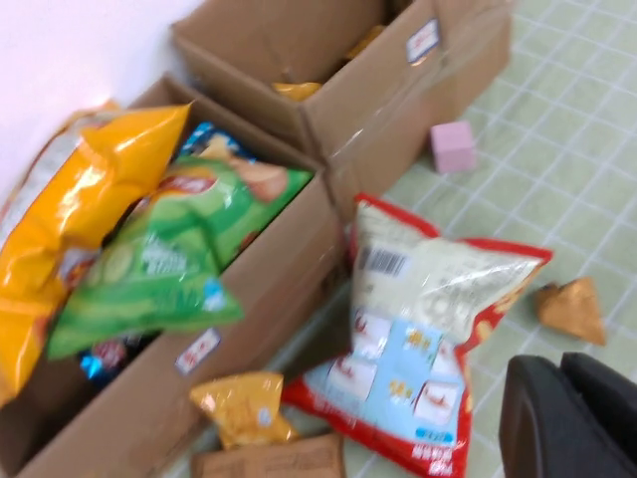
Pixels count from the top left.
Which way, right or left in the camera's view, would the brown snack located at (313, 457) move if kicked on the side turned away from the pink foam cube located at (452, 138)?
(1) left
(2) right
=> (2) right
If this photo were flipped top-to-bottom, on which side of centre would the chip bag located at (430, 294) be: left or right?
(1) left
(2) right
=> (2) right
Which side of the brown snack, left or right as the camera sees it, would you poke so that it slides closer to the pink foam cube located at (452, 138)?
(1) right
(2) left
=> (2) left
